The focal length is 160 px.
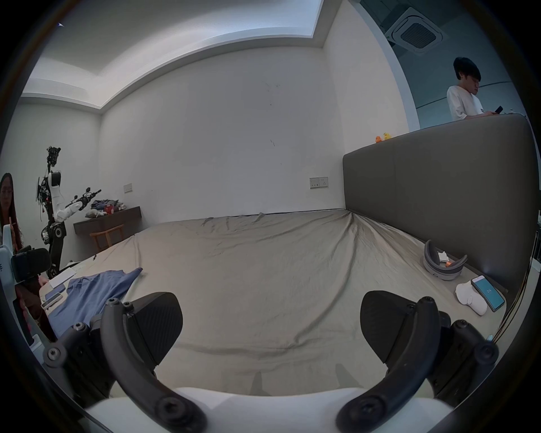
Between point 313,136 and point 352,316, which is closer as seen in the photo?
point 352,316

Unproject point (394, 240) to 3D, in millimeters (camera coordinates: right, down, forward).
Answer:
(574, 109, 595)

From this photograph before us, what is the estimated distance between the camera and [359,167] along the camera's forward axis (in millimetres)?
1044

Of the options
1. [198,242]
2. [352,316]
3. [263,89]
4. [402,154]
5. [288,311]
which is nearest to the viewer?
[352,316]

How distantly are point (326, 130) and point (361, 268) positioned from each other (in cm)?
130.9

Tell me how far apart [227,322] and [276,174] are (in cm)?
127.2

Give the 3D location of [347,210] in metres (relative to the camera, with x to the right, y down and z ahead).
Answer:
(0.690, -0.061, 1.343)

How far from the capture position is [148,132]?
130.5cm

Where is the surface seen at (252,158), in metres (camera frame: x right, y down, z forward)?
(-0.163, -0.529, 1.379)

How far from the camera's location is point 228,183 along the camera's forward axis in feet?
4.696

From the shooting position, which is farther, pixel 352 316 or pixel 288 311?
pixel 288 311

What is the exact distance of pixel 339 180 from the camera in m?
1.392

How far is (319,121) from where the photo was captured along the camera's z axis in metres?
1.281

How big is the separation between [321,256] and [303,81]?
1606mm

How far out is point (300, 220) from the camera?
1.137m

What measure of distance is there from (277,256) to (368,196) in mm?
798

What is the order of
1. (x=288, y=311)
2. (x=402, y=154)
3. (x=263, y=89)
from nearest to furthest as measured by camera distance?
1. (x=288, y=311)
2. (x=402, y=154)
3. (x=263, y=89)

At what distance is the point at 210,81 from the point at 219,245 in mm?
1652

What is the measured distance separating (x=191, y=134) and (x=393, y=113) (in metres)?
1.664

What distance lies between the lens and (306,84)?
119.2cm

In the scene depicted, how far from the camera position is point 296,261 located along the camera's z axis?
575mm

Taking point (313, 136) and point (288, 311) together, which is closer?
point (288, 311)

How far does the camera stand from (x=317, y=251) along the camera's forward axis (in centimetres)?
63.5
